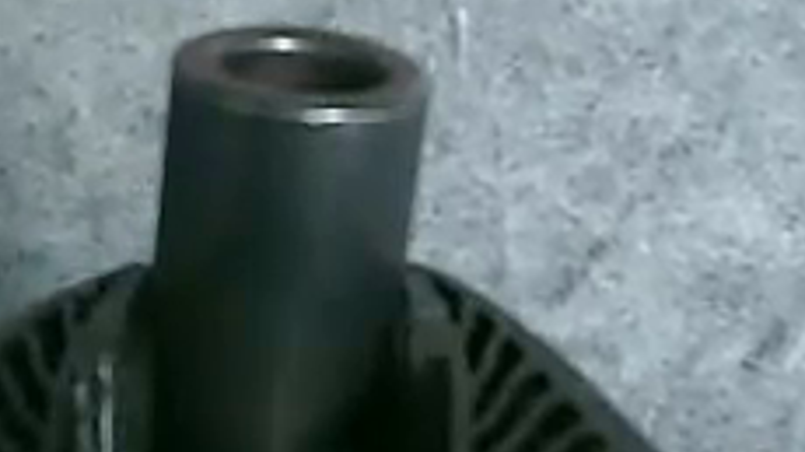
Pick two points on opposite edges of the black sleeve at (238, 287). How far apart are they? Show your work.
Actual span ≈ 1.8 cm
Edges: (150, 277), (401, 306)
Span in pixels = √((401 - 150)² + (306 - 277)²) = 253 px
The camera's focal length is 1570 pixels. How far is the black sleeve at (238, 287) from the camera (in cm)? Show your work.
Distance = focal length × actual span / span in pixels = 1570 × 1.8 / 253 = 11.2 cm
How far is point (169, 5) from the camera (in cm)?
23.3
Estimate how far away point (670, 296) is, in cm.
21.8
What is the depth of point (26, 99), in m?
0.219
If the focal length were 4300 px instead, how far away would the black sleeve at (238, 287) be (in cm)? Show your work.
Distance = focal length × actual span / span in pixels = 4300 × 1.8 / 253 = 30.6 cm
